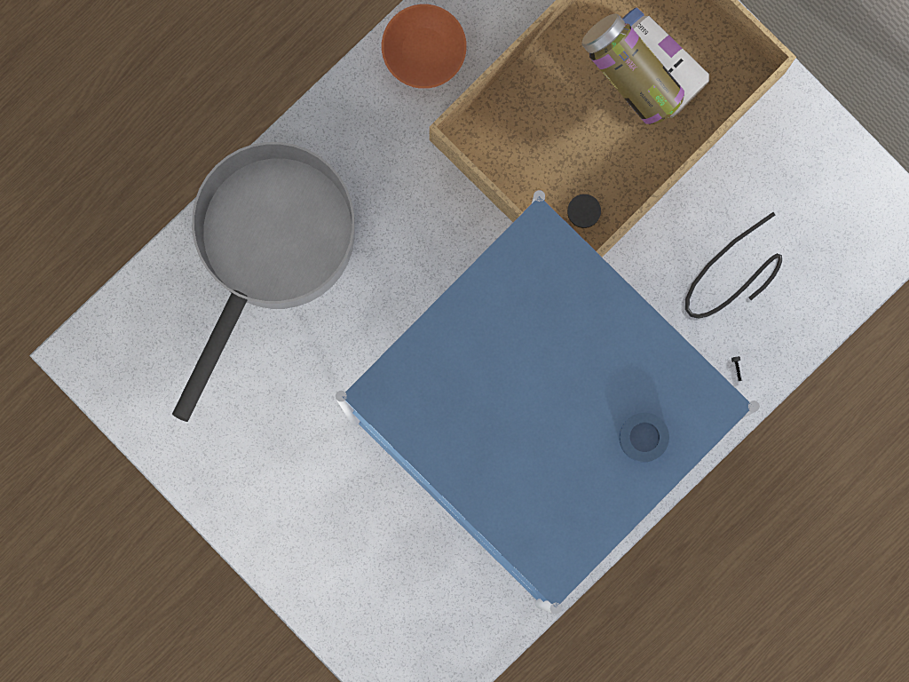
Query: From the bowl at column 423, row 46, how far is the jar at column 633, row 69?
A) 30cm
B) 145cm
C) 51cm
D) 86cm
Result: A) 30cm
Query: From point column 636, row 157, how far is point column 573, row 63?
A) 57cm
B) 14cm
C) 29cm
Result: B) 14cm
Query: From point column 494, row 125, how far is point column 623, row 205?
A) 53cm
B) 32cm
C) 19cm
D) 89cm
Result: C) 19cm
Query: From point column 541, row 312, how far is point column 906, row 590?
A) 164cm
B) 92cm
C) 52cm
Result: A) 164cm
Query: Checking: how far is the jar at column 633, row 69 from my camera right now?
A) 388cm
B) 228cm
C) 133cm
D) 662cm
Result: A) 388cm
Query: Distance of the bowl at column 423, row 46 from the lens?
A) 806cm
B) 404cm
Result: B) 404cm
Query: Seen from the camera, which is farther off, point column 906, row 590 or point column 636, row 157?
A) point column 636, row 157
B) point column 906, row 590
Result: B) point column 906, row 590
